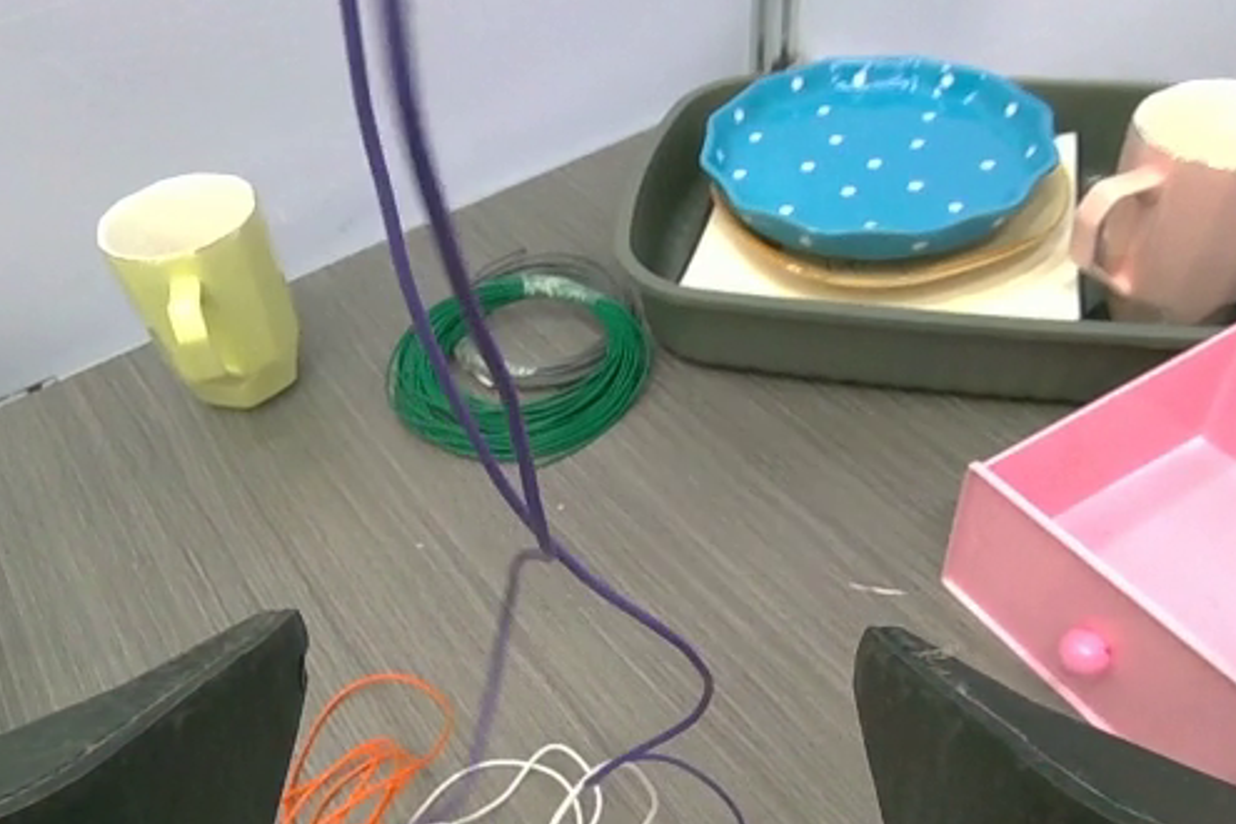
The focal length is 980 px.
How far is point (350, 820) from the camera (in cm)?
39.2
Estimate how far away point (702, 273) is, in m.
0.553
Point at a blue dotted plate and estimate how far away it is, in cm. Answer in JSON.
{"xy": [892, 158], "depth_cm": 56.5}
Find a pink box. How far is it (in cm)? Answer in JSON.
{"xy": [1174, 548], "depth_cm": 43.5}
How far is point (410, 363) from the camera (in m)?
0.556
